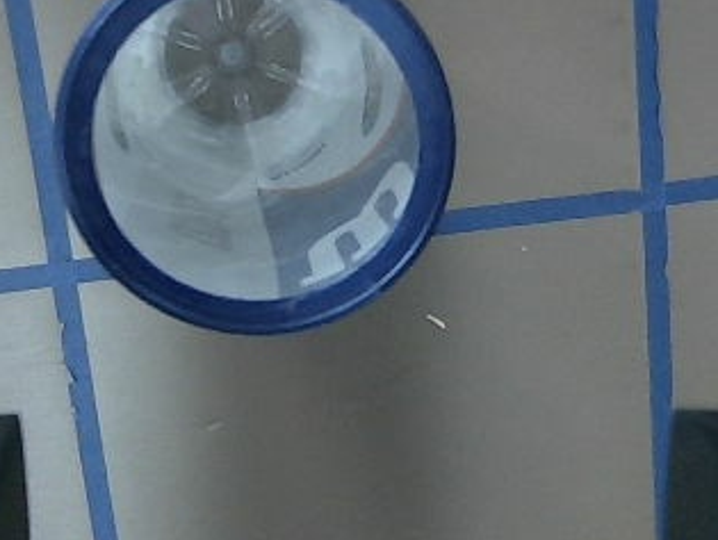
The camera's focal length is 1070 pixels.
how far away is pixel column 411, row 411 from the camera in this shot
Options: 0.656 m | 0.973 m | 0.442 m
0.442 m

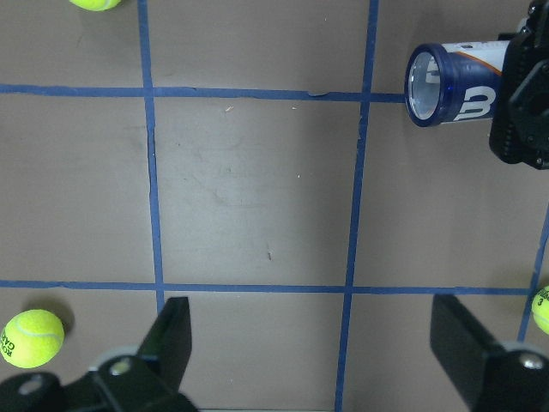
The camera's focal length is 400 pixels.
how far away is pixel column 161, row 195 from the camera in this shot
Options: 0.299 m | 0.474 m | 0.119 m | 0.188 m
0.474 m

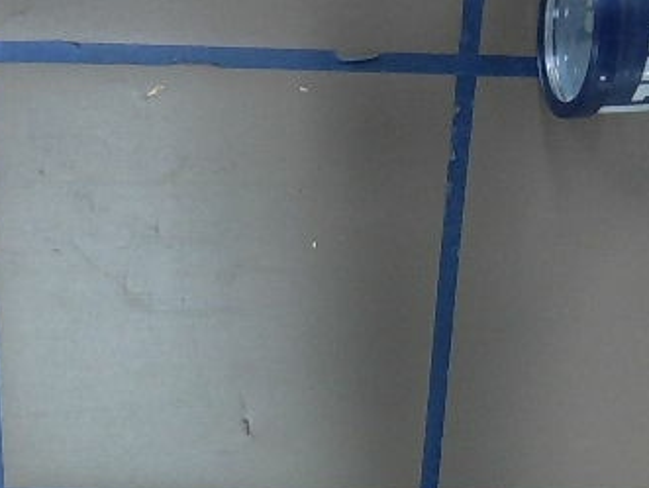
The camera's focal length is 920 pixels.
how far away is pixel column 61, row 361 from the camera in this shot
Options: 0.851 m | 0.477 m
0.477 m

